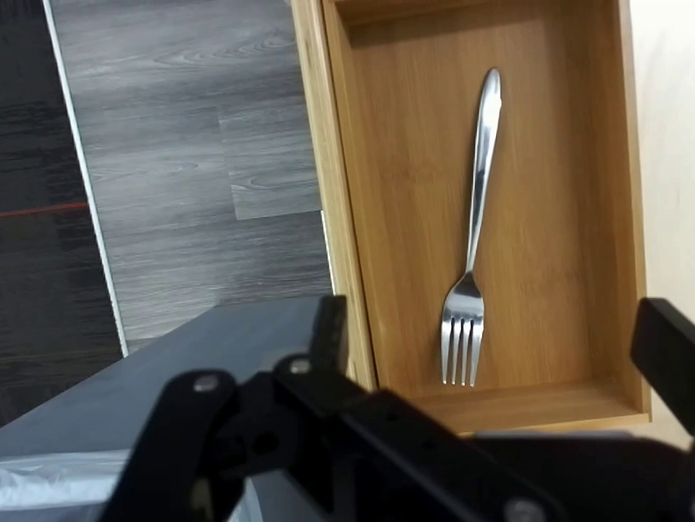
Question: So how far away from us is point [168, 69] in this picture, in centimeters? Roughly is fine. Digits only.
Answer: 109

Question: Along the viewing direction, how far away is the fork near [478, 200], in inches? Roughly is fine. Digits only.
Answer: 13

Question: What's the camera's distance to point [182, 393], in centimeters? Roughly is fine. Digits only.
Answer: 11

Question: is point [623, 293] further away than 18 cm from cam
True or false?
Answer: true

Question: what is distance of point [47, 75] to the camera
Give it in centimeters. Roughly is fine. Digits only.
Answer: 113

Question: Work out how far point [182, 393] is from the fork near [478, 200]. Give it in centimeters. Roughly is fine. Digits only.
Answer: 26

